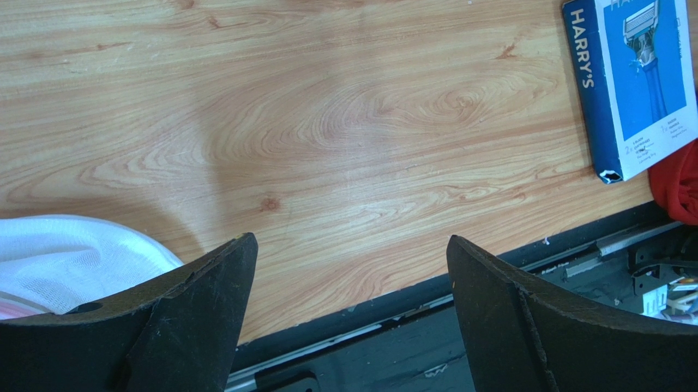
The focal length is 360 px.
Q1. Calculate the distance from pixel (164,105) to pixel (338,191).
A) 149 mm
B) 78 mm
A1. A) 149 mm

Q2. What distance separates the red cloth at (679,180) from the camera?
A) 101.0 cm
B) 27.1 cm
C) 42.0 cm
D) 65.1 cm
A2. C) 42.0 cm

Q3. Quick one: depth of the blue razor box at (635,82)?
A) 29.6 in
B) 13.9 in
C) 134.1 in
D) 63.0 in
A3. B) 13.9 in

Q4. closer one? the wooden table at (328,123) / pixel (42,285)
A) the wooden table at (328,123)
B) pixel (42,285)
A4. B) pixel (42,285)

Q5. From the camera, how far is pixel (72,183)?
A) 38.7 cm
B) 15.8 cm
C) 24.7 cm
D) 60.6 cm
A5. C) 24.7 cm

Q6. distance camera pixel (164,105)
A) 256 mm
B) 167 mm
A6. A) 256 mm

